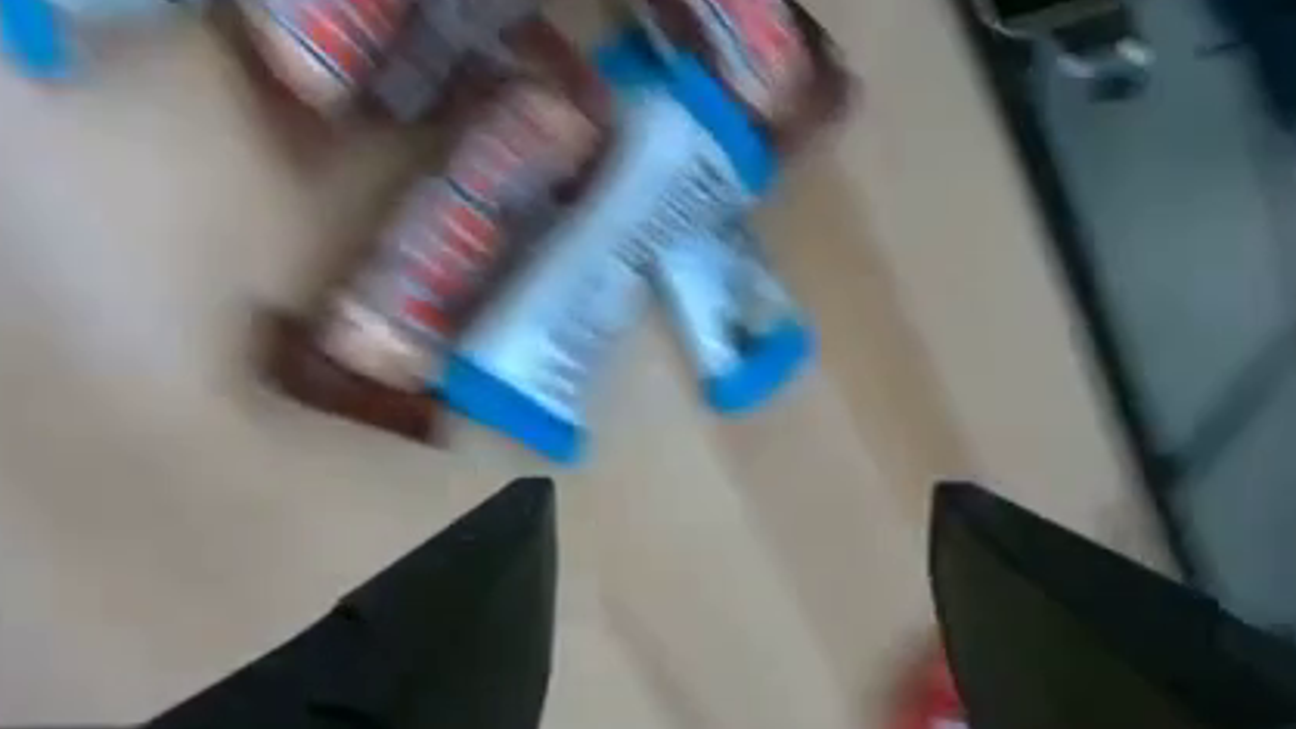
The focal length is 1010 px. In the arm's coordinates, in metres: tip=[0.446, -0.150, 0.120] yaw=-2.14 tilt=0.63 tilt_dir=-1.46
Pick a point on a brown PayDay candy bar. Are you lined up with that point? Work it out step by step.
Brown PayDay candy bar: pixel (355, 355)
Going straight down, the gripper lands at: (425, 452)
Error right in the picture ≈ -0.020 m
Error up in the picture ≈ 0.020 m
Picture right, in the arm's axes = (cos(yaw), sin(yaw)) = (cos(-2.14), sin(-2.14)) = (-0.539, -0.842)
Picture up, in the arm's axes = (-sin(yaw), cos(yaw)) = (0.842, -0.539)
Move = error right × picture right + error up × picture up = -0.020 × (-0.539, -0.842) + 0.020 × (0.842, -0.539) = (0.028, 0.006) m
Target = tip + move = (0.446, -0.150) + (0.028, 0.006) = (0.474, -0.144) m
Distance to move = √(0.028² + 0.006²) = 0.029 m
Lined up (within 0.02 m)? 0.029 ≥ 0.02, so no
